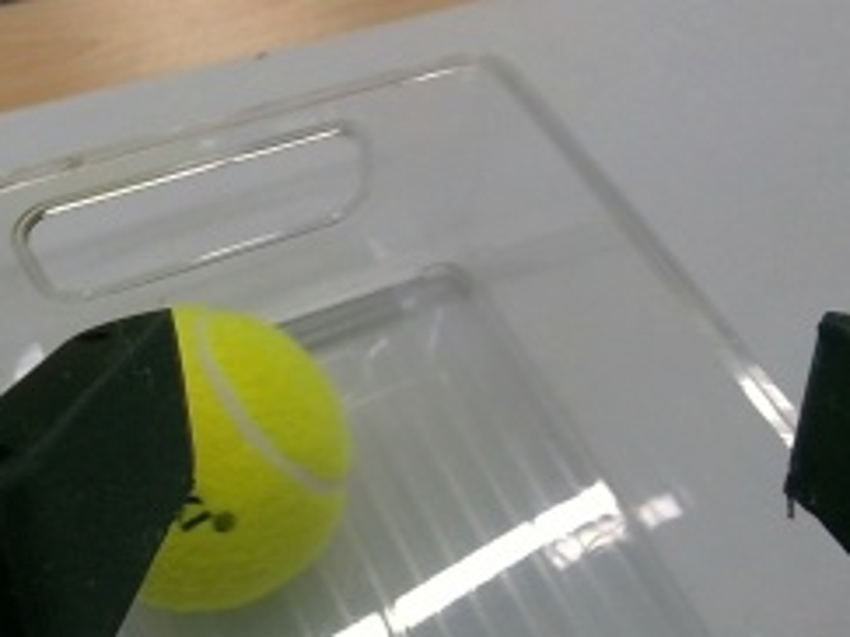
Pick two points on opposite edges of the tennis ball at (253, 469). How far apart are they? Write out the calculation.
Real span: about 5.8 cm
Endpoints: (240, 603), (268, 324)
Span in the image = sqrt((268 - 240)^2 + (603 - 324)^2) = 280 px
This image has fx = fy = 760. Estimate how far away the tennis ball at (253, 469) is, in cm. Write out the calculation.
Distance = focal length * real span / span in the image = 760 * 5.8 / 280 = 15.7 cm
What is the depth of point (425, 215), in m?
0.261
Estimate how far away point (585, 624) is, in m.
0.193
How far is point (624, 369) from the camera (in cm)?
23.4
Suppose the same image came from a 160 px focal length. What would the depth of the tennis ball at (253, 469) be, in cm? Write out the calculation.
Distance = focal length * real span / span in the image = 160 * 5.8 / 280 = 3.3 cm
